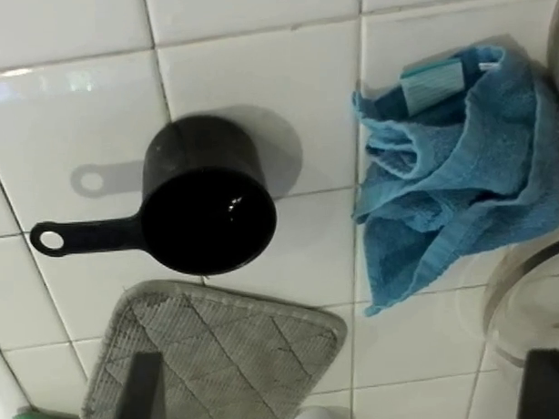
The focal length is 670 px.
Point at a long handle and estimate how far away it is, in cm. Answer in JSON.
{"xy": [106, 234], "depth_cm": 36.8}
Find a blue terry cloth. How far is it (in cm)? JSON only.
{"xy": [482, 179], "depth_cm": 35.5}
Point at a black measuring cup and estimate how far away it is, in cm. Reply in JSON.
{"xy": [203, 222], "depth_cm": 38.8}
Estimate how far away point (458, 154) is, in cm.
34.5
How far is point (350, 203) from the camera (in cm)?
44.3
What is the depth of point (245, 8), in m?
0.35
